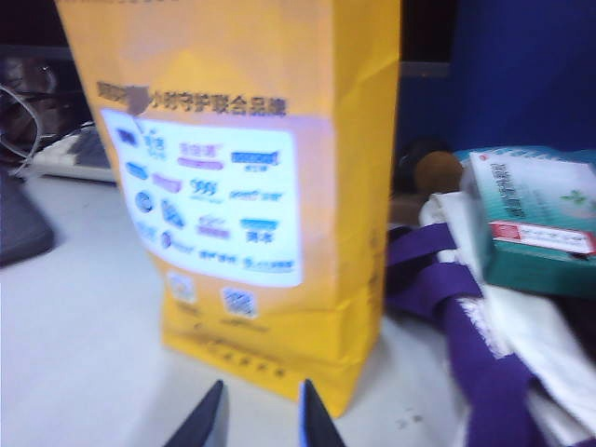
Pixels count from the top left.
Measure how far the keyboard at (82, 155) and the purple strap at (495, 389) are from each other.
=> Around 0.605 metres.
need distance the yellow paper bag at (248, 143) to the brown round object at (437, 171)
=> Around 0.323 metres.
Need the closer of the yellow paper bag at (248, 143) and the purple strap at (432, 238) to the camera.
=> The yellow paper bag.
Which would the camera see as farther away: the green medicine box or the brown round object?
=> The brown round object.
